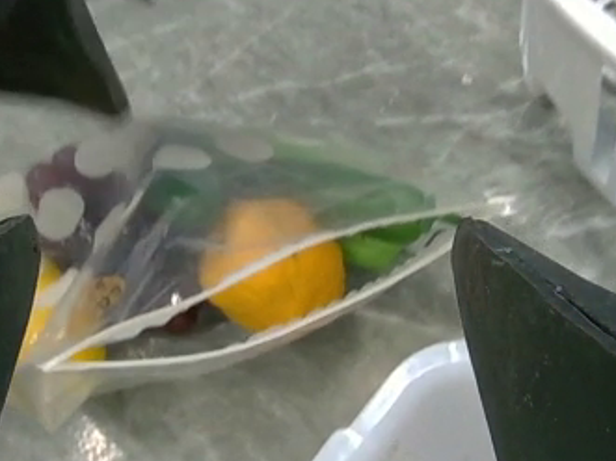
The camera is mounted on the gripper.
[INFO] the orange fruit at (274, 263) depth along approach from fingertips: 3.8 in
